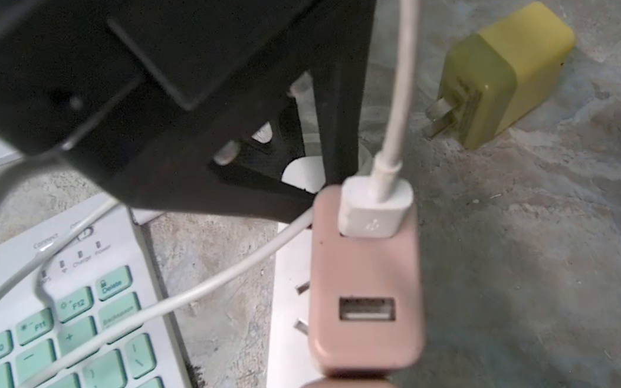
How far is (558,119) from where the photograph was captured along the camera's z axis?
16.9 cm

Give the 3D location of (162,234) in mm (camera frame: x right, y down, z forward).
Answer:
(-63, 17, 178)

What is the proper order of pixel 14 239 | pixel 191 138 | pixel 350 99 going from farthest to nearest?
1. pixel 14 239
2. pixel 350 99
3. pixel 191 138

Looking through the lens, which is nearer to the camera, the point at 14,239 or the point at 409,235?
the point at 409,235

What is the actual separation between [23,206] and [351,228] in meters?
0.174

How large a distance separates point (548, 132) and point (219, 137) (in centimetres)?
15.0

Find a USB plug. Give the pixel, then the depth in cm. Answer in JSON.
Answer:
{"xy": [374, 213], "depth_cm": 8.5}

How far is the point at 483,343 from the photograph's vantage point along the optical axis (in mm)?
141

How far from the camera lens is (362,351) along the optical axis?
83 millimetres

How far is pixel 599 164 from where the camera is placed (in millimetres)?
159

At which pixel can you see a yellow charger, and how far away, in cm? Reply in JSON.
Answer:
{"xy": [506, 72], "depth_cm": 14.0}

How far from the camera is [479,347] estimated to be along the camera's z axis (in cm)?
14.1

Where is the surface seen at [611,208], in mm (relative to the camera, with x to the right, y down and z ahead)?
(123, 6, 151)

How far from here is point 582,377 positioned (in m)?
0.132

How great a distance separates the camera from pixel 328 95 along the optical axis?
105mm

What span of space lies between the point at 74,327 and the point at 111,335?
0.054 ft

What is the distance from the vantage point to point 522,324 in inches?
5.56

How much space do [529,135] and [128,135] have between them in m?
0.161

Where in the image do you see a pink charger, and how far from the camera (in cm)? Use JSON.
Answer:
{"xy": [366, 306], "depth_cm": 8.7}
